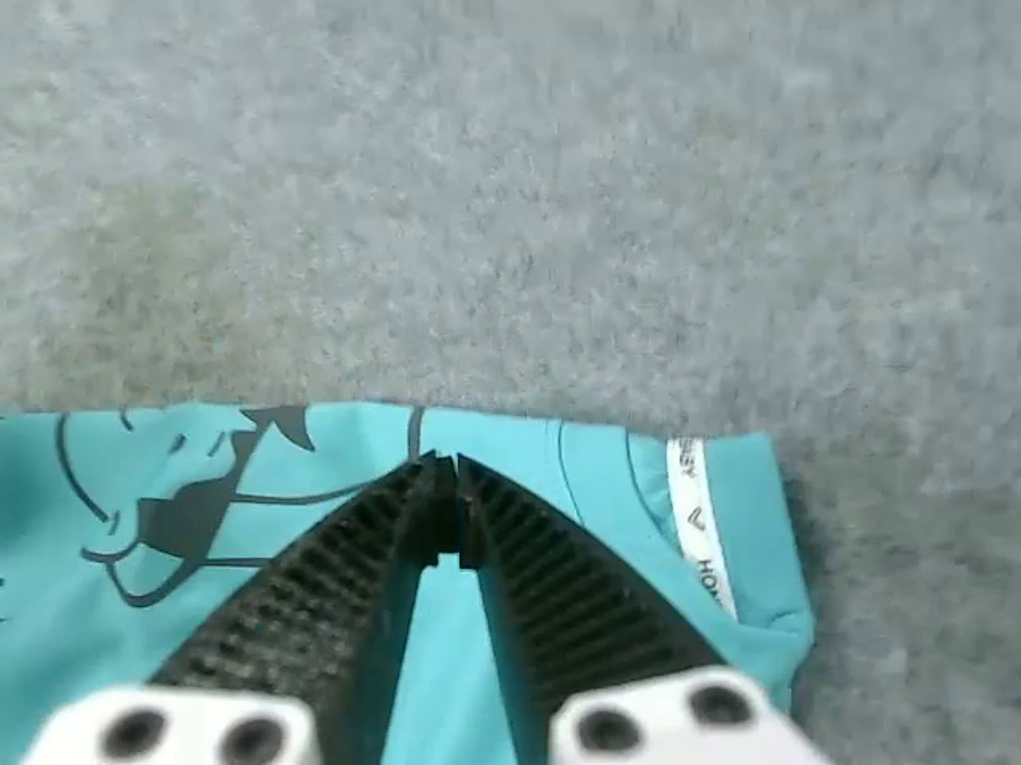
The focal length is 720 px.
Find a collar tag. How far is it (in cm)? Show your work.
Position in the image: (697, 517)
Opposite edges: (680, 439), (710, 590)
Size in pixels = sqrt((710 - 680)^2 + (590 - 439)^2) = 154 px
Real size: about 4.3 cm
Distance = focal length * real size / size in pixels = 720 * 4.3 / 154 = 20.1 cm
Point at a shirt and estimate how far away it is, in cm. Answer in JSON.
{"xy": [614, 498], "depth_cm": 21.4}
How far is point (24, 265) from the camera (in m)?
0.31
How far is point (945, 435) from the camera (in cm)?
20.1
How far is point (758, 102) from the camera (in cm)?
24.6
